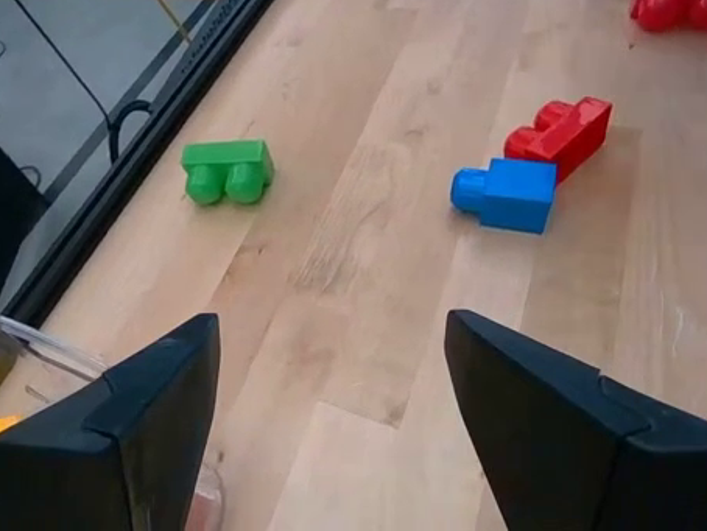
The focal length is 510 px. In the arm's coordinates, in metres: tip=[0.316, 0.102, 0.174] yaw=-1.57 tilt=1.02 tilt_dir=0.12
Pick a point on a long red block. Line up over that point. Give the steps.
Long red block: pixel (567, 136)
Going straight down, the gripper lands at: (377, 514)
Offset right in the image ≈ 0.144 m
Offset up in the image ≈ 0.202 m
Image right, in the arm's axes = (cos(yaw), sin(yaw)) = (cos(-1.57), sin(-1.57)) = (0.001, -1.000)
Image up, in the arm's axes = (-sin(yaw), cos(yaw)) = (1.000, 0.001)
Move = offset right × image right + offset up × image up = 0.144 × (0.001, -1.000) + 0.202 × (1.000, 0.001) = (0.202, -0.144) m
Goal = tip + move = (0.316, 0.102) + (0.202, -0.144) = (0.518, -0.042) m
Distance to move = √(0.202² + (-0.144)²) = 0.248 m
Lined up before the move (within 0.02 m)? 0.248 ≥ 0.02, so no
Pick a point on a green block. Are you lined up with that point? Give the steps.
Green block: pixel (228, 165)
Going straight down, the gripper lands at: (377, 514)
Offset right in the image ≈ -0.082 m
Offset up in the image ≈ 0.229 m
Image right, in the arm's axes = (cos(yaw), sin(yaw)) = (cos(-1.57), sin(-1.57)) = (0.001, -1.000)
Image up, in the arm's axes = (-sin(yaw), cos(yaw)) = (1.000, 0.001)
Move = offset right × image right + offset up × image up = -0.082 × (0.001, -1.000) + 0.229 × (1.000, 0.001) = (0.229, 0.082) m
Goal = tip + move = (0.316, 0.102) + (0.229, 0.082) = (0.545, 0.184) m
Distance to move = √(0.229² + 0.082²) = 0.243 m
Lined up (within 0.02 m)? 0.243 ≥ 0.02, so no
